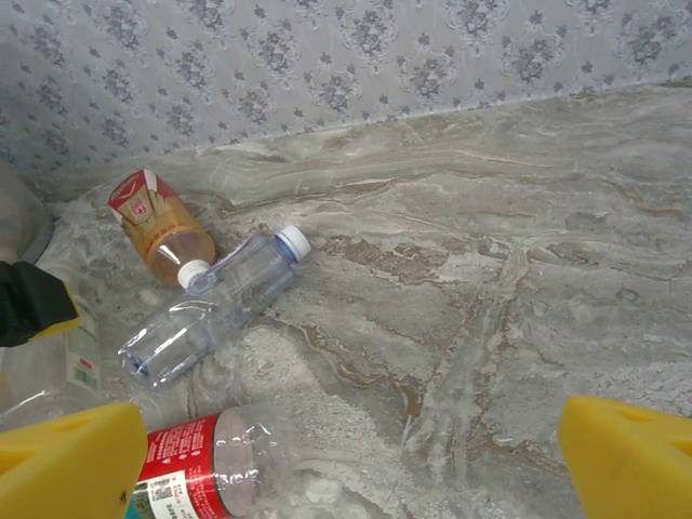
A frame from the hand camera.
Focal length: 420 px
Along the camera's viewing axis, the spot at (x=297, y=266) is 40.5 cm out.
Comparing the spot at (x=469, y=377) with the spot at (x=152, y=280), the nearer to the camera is the spot at (x=469, y=377).
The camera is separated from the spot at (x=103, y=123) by 61.9 cm.
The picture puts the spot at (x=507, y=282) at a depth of 34.3 cm.
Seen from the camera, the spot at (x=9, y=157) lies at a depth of 69.9 cm.
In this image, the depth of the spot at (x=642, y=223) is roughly 34.5 cm.
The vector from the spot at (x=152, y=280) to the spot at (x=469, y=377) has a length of 33.9 cm.
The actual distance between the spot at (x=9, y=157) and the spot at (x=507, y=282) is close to 80.5 cm.
